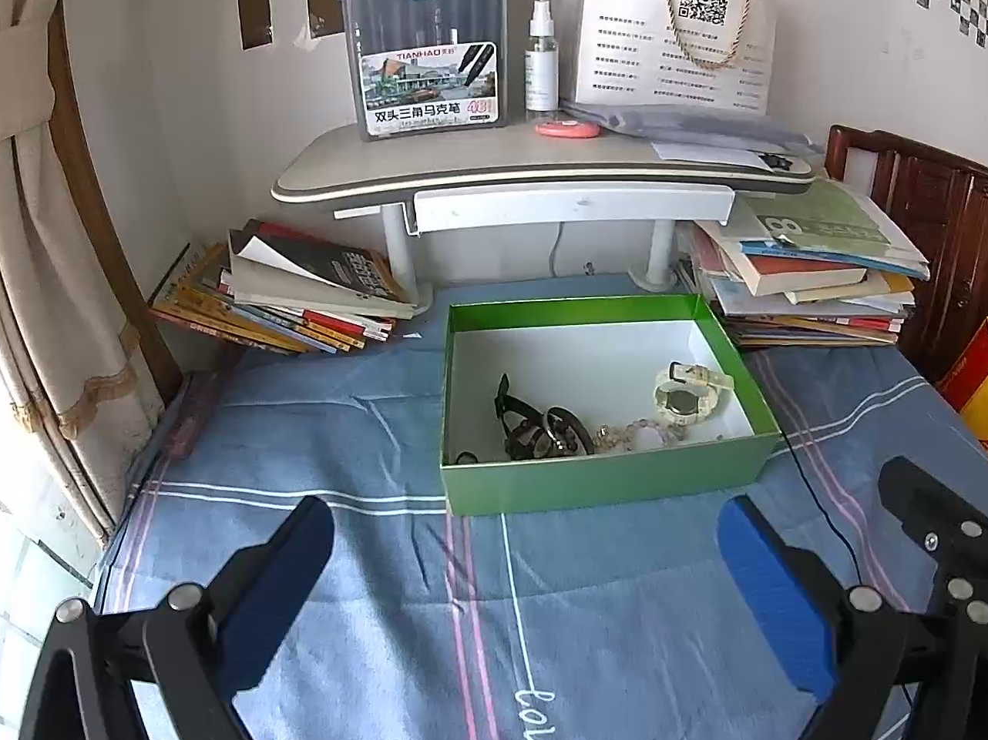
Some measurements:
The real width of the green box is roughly 29 cm.
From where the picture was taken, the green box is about 52 cm away.
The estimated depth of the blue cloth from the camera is 27 cm.
